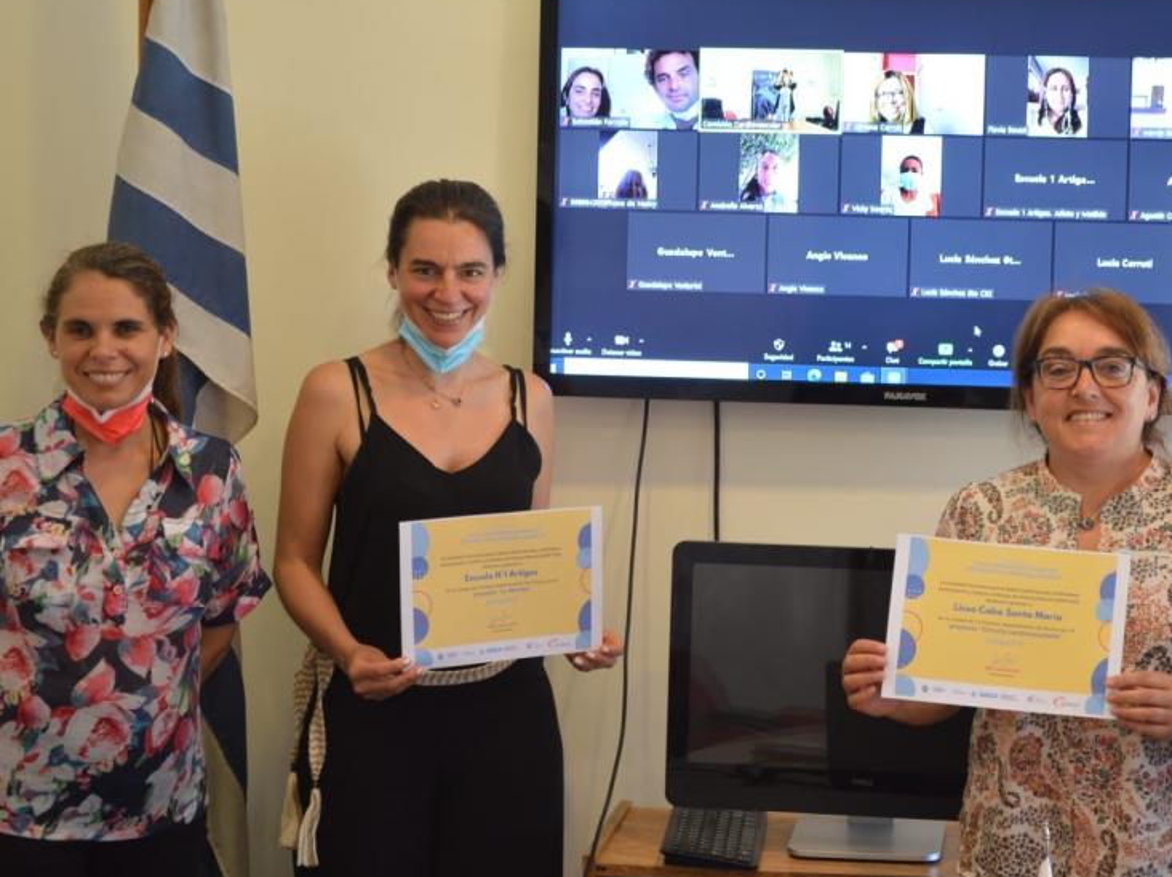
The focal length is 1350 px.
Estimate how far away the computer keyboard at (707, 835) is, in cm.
256.8
